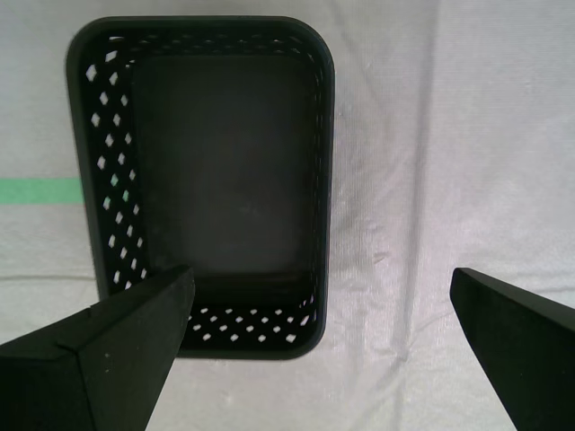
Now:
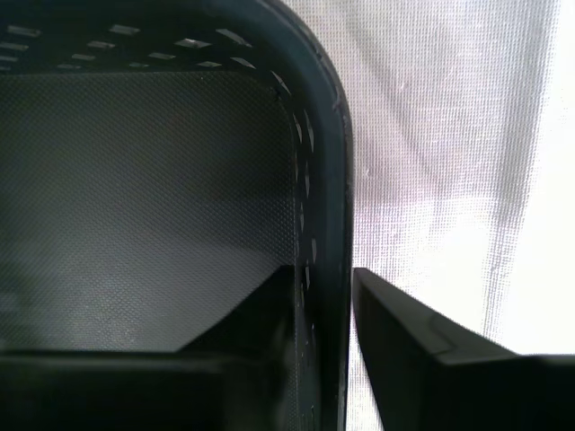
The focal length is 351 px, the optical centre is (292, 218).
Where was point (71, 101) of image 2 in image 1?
[211, 69]
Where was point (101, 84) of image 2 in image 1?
[225, 61]
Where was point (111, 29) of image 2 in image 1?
[252, 36]
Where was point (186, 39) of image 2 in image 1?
[274, 40]
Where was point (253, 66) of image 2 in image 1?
[299, 52]
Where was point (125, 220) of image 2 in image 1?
[229, 129]
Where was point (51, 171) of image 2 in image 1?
[197, 102]
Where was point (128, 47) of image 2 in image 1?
[251, 43]
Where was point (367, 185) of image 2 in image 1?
[350, 114]
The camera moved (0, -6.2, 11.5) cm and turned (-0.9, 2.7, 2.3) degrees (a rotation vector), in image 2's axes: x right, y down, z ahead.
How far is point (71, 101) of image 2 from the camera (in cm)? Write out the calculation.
Same point in image 1: (211, 69)
Lens distortion: small
Corrected for the turn = (211, 69) rotated by (0.9, -2.7, -2.3) degrees = (187, 64)
Disparity in x = 187 - 71 = 116 px
Pixels from centre = 187 - 292 = -105 px
Depth = (focal length * move right - pixels from centre * move ahead) / disparity = (351 * 0 - (-105) * 11.5) / 116 = (0 - (-1207.5)) / 116 = 1207.5 / 116 = 10.4 cm
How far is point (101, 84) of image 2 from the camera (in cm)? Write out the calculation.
Same point in image 1: (225, 61)
Lens distortion: small
Corrected for the turn = (225, 61) rotated by (0.9, -2.7, -2.3) degrees = (201, 56)
Disparity in x = 201 - 101 = 100 px
Pixels from centre = 201 - 292 = -91 px
Depth = (focal length * move right - pixels from centre * move ahead) / disparity = (351 * 0 - (-91) * 11.5) / 100 = (0 - (-1046.5)) / 100 = 1046.5 / 100 = 10.5 cm
